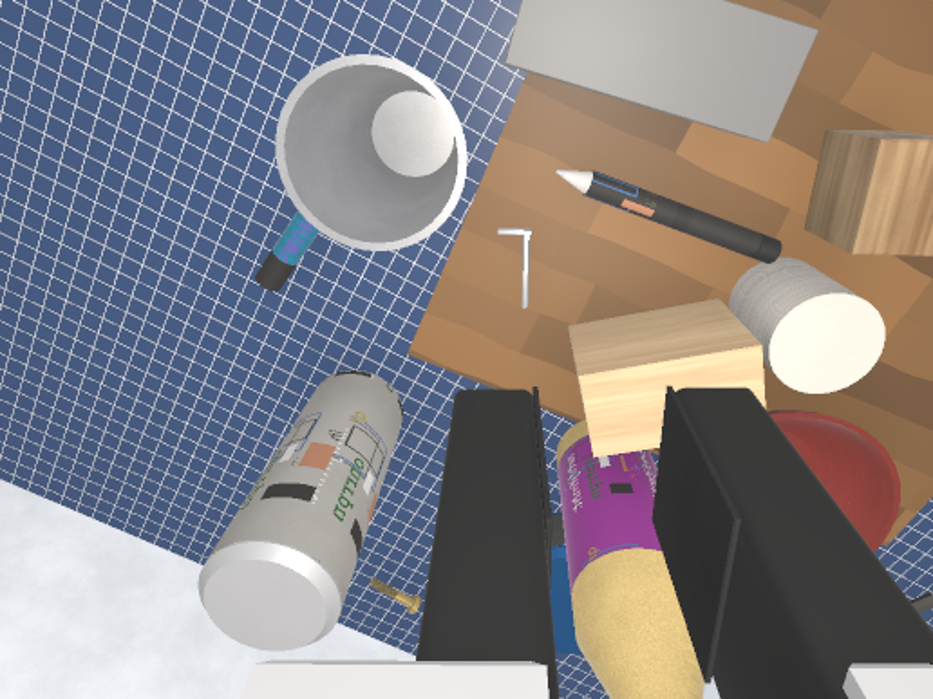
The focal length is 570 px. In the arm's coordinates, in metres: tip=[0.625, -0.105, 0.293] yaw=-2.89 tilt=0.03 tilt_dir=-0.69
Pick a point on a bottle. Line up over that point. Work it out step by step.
Bottle: at (626, 587)
Going straight down, the gripper lands at: (539, 189)
Offset right in the picture ~ 0.030 m
Offset up in the picture ~ -0.133 m
Picture right, in the arm's axes = (cos(yaw), sin(yaw)) = (cos(-2.89), sin(-2.89)) = (-0.969, -0.249)
Picture up, in the arm's axes = (-sin(yaw), cos(yaw)) = (0.249, -0.969)
Move = offset right * picture right + offset up * picture up = 0.030 * (-0.969, -0.249) + (-0.133) * (0.249, -0.969) = (-0.062, 0.121) m
New position = tip + move = (0.625, -0.105) + (-0.062, 0.121) = (0.563, 0.016) m
Distance to move = sqrt((-0.062)**2 + 0.121**2) = 0.136 m
Lined up before moving (within 0.02 m)? 0.136 >= 0.02, so no
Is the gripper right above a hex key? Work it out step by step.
Hex key: at (525, 259)
Going straight down, the gripper lands at: (539, 189)
Offset right in the picture ~ -0.007 m
Offset up in the picture ~ -0.035 m
Picture right, in the arm's axes = (cos(yaw), sin(yaw)) = (cos(-2.89), sin(-2.89)) = (-0.969, -0.249)
Picture up, in the arm's axes = (-sin(yaw), cos(yaw)) = (0.249, -0.969)
Move = offset right * picture right + offset up * picture up = -0.007 * (-0.969, -0.249) + (-0.035) * (0.249, -0.969) = (-0.002, 0.036) m
New position = tip + move = (0.625, -0.105) + (-0.002, 0.036) = (0.623, -0.069) m
Distance to move = sqrt((-0.002)**2 + 0.036**2) = 0.036 m
Lined up (within 0.02 m)? 0.036 >= 0.02, so no
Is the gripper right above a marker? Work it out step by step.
Marker: at (675, 215)
Going straight down, the gripper lands at: (539, 189)
Offset right in the picture ~ 0.064 m
Offset up in the picture ~ -0.012 m
Picture right, in the arm's axes = (cos(yaw), sin(yaw)) = (cos(-2.89), sin(-2.89)) = (-0.969, -0.249)
Picture up, in the arm's axes = (-sin(yaw), cos(yaw)) = (0.249, -0.969)
Move = offset right * picture right + offset up * picture up = 0.064 * (-0.969, -0.249) + (-0.012) * (0.249, -0.969) = (-0.065, -0.004) m
New position = tip + move = (0.625, -0.105) + (-0.065, -0.004) = (0.560, -0.109) m
Distance to move = sqrt((-0.065)**2 + (-0.004)**2) = 0.065 m
Lined up (within 0.02 m)? 0.065 >= 0.02, so no
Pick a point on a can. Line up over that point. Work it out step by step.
Can: at (304, 519)
Going straight down, the gripper lands at: (539, 189)
Offset right in the picture ~ -0.091 m
Offset up in the picture ~ -0.102 m
Picture right, in the arm's axes = (cos(yaw), sin(yaw)) = (cos(-2.89), sin(-2.89)) = (-0.969, -0.249)
Picture up, in the arm's axes = (-sin(yaw), cos(yaw)) = (0.249, -0.969)
Move = offset right * picture right + offset up * picture up = -0.091 * (-0.969, -0.249) + (-0.102) * (0.249, -0.969) = (0.063, 0.121) m
New position = tip + move = (0.625, -0.105) + (0.063, 0.121) = (0.688, 0.016) m
Distance to move = sqrt(0.063**2 + 0.121**2) = 0.136 m
Lined up before moving (within 0.02 m)? 0.136 >= 0.02, so no
